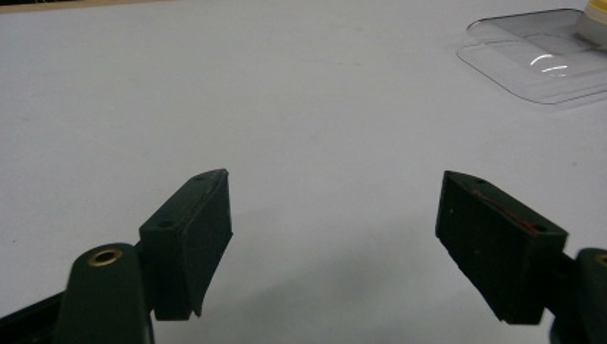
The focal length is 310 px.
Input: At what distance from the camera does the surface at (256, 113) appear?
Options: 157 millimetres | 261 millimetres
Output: 261 millimetres
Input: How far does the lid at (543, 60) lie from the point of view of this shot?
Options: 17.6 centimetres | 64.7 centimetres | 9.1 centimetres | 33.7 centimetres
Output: 33.7 centimetres
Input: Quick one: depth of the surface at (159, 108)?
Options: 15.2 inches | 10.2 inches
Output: 10.2 inches
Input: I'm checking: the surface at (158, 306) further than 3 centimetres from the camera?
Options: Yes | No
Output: Yes
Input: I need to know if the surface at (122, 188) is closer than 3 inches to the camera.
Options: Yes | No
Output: No
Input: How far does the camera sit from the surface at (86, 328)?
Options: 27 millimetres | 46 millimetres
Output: 46 millimetres
